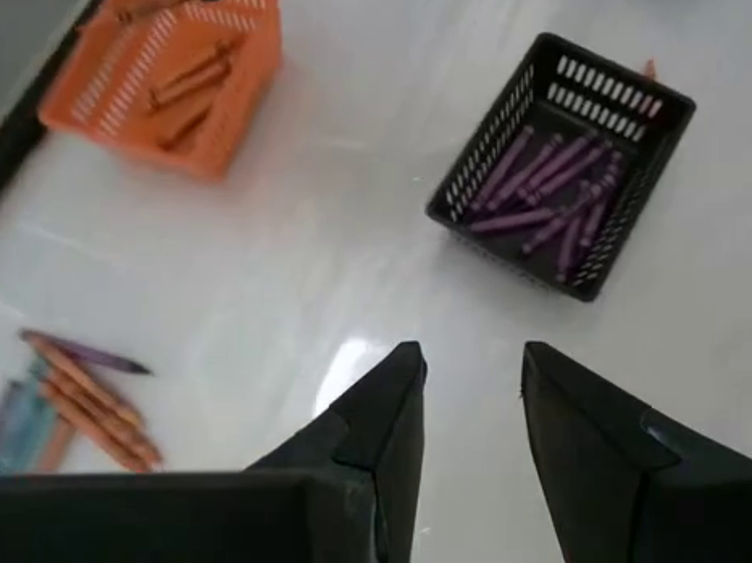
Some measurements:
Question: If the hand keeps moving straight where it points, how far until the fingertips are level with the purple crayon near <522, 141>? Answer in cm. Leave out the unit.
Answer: 28.5

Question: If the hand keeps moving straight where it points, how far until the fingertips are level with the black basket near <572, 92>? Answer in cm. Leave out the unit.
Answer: 29.2

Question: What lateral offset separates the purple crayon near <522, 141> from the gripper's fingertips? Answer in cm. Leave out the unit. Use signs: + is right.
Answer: 5.8

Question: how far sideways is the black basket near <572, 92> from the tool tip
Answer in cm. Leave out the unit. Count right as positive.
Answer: 9.2

